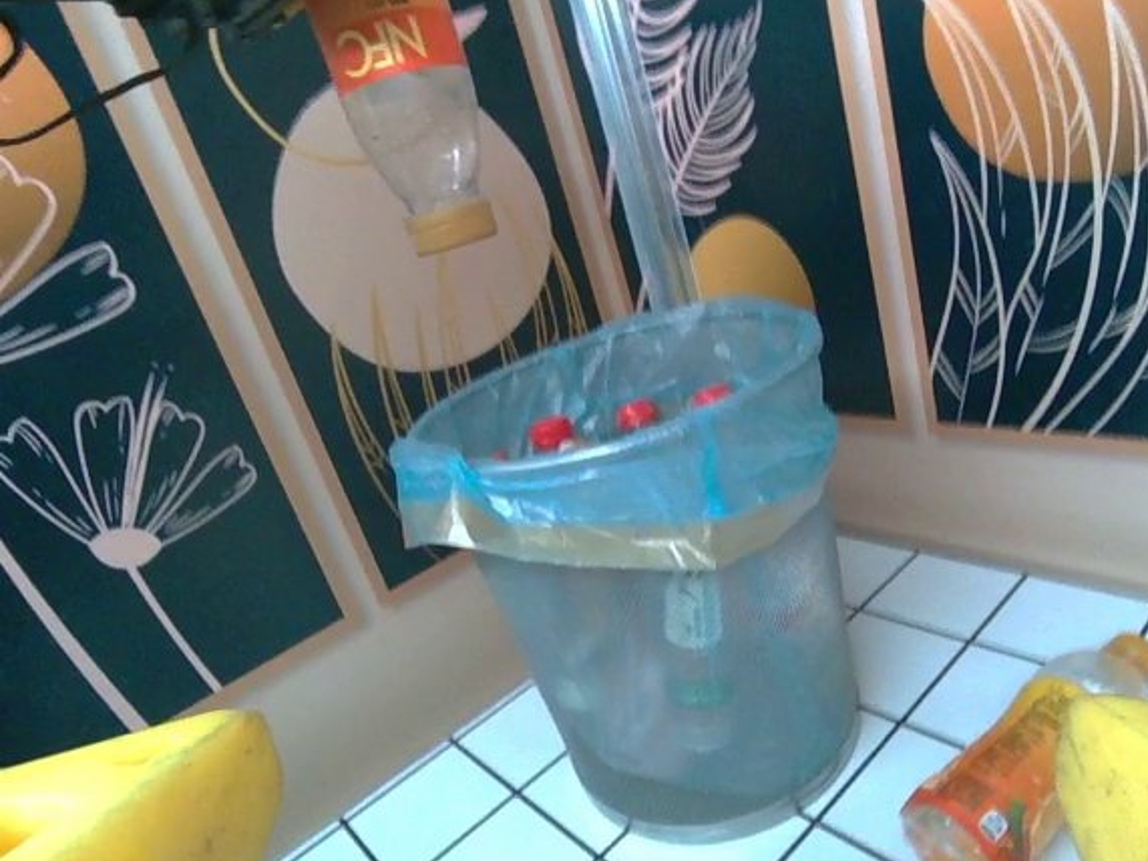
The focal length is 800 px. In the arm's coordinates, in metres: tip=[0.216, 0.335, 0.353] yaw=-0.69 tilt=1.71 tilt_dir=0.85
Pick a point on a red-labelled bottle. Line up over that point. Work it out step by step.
Red-labelled bottle: at (409, 83)
Spot straight below the gripper: below the picture
Error right in the picture ~ -0.067 m
Error up in the picture ~ 0.275 m
Picture right, in the arm's axes = (cos(yaw), sin(yaw)) = (cos(-0.69), sin(-0.69)) = (0.771, -0.637)
Picture up, in the arm's axes = (-sin(yaw), cos(yaw)) = (0.637, 0.771)
Move = error right * picture right + error up * picture up = -0.067 * (0.771, -0.637) + 0.275 * (0.637, 0.771) = (0.124, 0.255) m
New position = tip + move = (0.216, 0.335) + (0.124, 0.255) = (0.340, 0.590) m
Length of the move = sqrt(0.124**2 + 0.255**2) = 0.284 m
Lined up already (within 0.02 m)? 0.284 >= 0.02, so no
